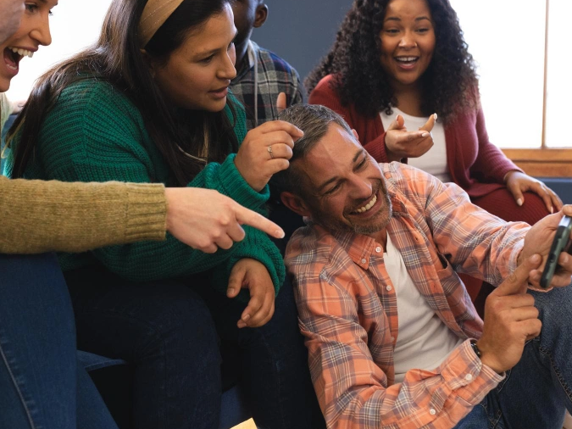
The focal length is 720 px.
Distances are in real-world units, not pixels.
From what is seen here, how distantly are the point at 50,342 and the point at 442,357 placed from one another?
2.93ft

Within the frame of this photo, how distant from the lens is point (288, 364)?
56.4 inches

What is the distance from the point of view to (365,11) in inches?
95.5

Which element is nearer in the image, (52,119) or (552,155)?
(52,119)

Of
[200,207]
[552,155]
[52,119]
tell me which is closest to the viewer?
[200,207]

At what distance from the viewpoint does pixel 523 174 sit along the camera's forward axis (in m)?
2.30

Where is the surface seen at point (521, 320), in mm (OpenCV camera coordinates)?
(412, 187, 1285)

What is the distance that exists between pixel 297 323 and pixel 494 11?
2413 mm

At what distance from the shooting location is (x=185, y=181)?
4.96 feet

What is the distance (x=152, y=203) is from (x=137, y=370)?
34 cm

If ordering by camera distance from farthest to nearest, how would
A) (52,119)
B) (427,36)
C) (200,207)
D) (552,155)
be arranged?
1. (552,155)
2. (427,36)
3. (52,119)
4. (200,207)

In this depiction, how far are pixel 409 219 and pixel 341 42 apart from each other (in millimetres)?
1064

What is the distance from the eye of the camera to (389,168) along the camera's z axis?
175 centimetres

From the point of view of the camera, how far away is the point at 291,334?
4.74ft

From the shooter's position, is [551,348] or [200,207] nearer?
[200,207]

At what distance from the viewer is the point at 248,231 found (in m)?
1.47

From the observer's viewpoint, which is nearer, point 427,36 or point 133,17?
point 133,17

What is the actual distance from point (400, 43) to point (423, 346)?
1.13 metres

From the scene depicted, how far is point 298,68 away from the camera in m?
3.86

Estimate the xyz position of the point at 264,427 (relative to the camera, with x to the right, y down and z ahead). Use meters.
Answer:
(-0.04, 0.44, 1.48)

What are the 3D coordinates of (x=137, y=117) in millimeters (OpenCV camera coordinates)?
(-304, -199, 1462)

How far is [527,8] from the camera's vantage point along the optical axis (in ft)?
10.9

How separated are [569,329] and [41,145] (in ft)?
3.58
